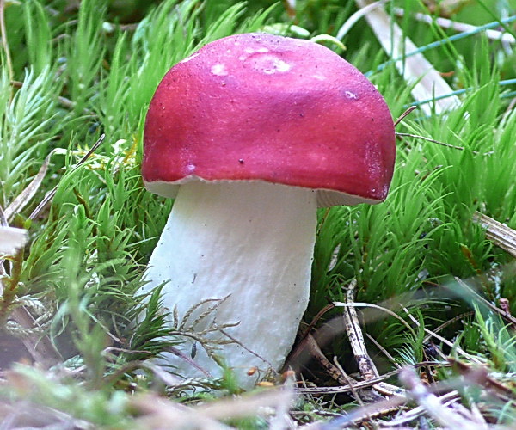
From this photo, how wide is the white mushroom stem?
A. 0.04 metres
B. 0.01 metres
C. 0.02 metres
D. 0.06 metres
A
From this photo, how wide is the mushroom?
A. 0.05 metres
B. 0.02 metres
A
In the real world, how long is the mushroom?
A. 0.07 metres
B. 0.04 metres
A
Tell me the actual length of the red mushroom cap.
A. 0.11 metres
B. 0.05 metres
B
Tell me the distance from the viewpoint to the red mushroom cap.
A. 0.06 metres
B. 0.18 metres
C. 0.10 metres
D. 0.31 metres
B
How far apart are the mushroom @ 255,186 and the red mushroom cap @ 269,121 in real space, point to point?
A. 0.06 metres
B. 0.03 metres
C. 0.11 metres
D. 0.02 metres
D
